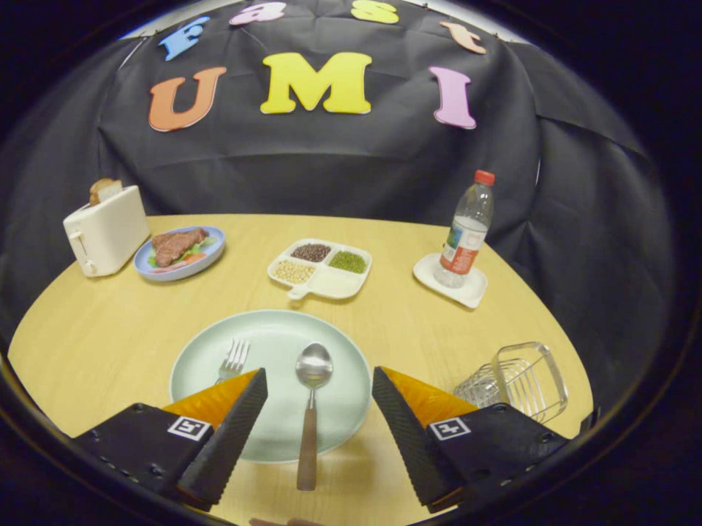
How far do you reckon the pale green round plate at (271, 337) is from the point at (298, 187)?
A: 24 in B: 12 in
=> A: 24 in
Depth reading at the pale green round plate at (271, 337)?
A: 6 in B: 18 in C: 10 in D: 3 in
=> C: 10 in
Estimate the true distance between the point at (450, 119) and the point at (251, 354).
A: 36 in B: 19 in C: 70 in
=> A: 36 in
